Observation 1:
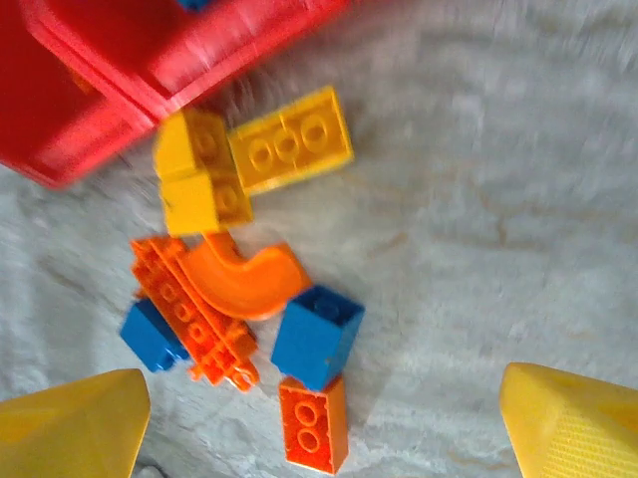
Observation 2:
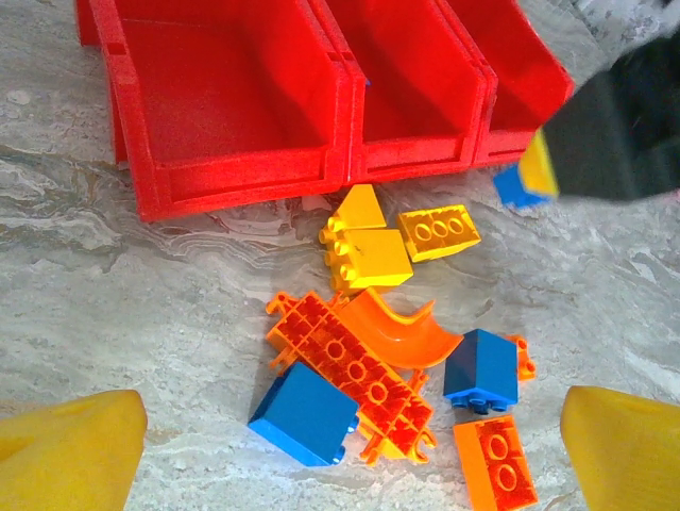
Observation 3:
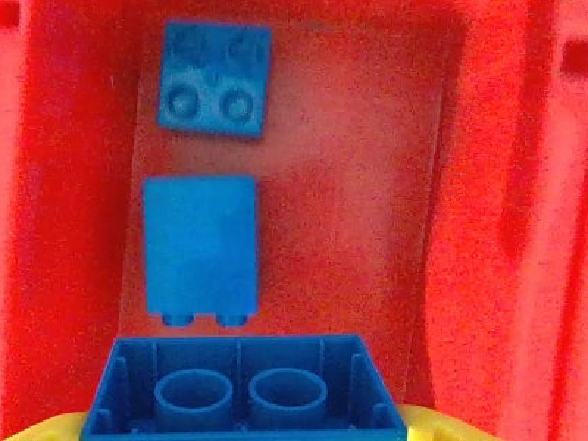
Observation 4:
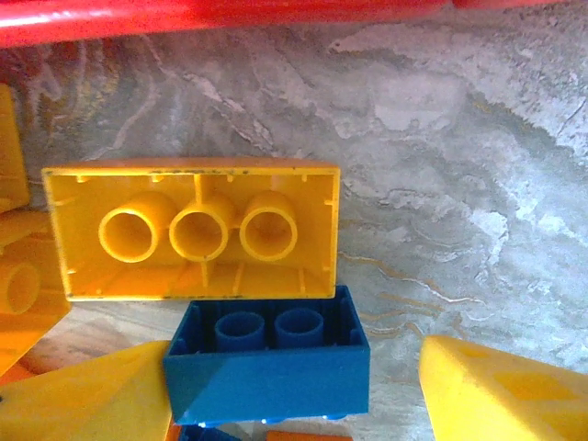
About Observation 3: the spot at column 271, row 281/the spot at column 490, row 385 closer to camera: The spot at column 490, row 385
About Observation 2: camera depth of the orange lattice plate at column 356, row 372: 8.9 inches
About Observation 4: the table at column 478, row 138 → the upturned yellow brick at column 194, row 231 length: 3.2 inches
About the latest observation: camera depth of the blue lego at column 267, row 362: 3.2 inches
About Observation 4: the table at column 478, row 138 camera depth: 3.9 inches
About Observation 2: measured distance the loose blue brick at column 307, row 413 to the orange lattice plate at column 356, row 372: 1.7 inches
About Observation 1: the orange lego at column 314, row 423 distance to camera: 8.2 inches
